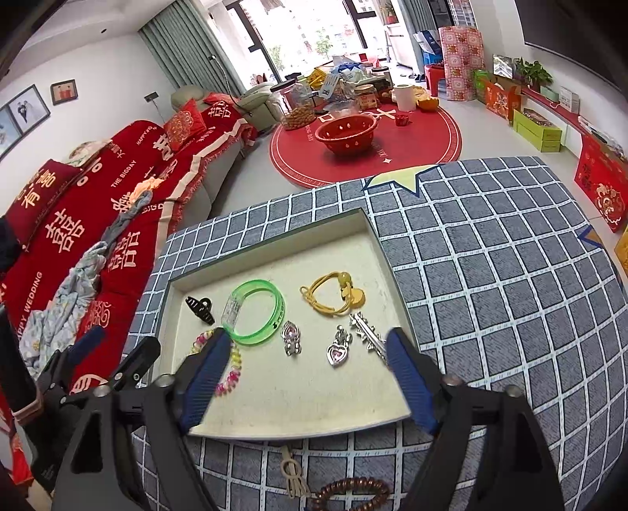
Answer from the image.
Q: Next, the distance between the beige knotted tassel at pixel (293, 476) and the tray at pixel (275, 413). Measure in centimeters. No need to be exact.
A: The distance from the beige knotted tassel at pixel (293, 476) to the tray at pixel (275, 413) is 6 centimetres.
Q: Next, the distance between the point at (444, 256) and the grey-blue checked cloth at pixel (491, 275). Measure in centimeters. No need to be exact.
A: The distance from the point at (444, 256) to the grey-blue checked cloth at pixel (491, 275) is 6 centimetres.
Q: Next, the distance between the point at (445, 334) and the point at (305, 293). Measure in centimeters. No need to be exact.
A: The distance from the point at (445, 334) to the point at (305, 293) is 14 centimetres.
